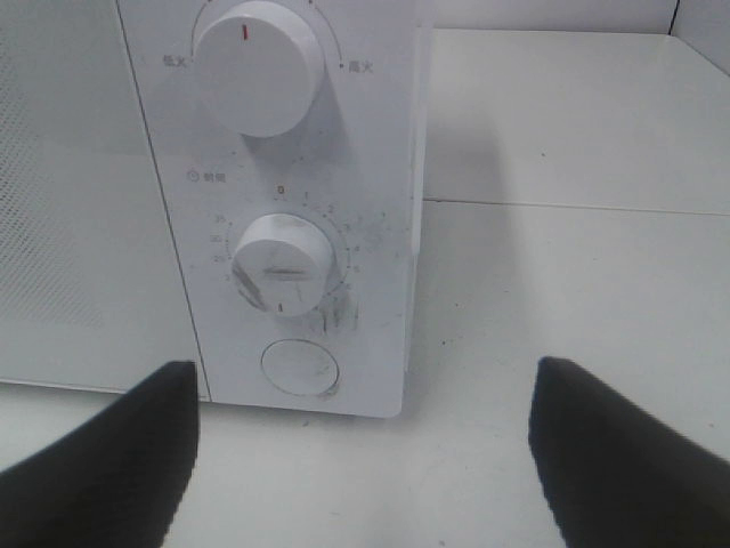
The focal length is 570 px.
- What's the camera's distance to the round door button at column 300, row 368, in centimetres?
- It's 25.7 centimetres away.
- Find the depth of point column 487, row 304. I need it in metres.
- Looks like 0.371 metres.
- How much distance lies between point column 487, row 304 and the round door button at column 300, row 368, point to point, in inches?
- I get 6.2 inches.
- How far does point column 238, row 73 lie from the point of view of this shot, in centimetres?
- I'd estimate 16.8 centimetres.
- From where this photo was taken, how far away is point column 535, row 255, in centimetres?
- 41.9 centimetres from the camera.
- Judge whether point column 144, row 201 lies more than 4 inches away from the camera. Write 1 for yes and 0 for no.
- 1
